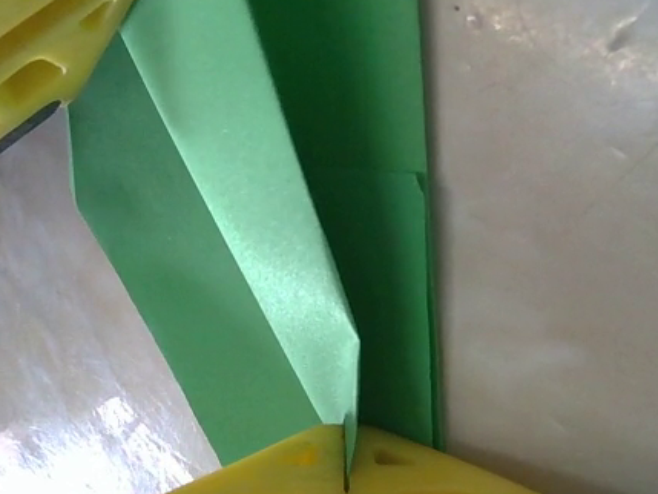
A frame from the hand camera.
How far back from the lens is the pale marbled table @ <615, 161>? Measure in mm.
Approximately 63 millimetres.
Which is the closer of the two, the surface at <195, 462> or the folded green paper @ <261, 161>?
Closer: the folded green paper @ <261, 161>
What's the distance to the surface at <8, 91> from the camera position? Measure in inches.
Around 3.4 inches.
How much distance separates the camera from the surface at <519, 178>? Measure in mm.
Maybe 70 millimetres.
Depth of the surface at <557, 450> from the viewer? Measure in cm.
Approximately 7.4 centimetres.
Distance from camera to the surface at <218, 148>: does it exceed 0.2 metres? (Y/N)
N
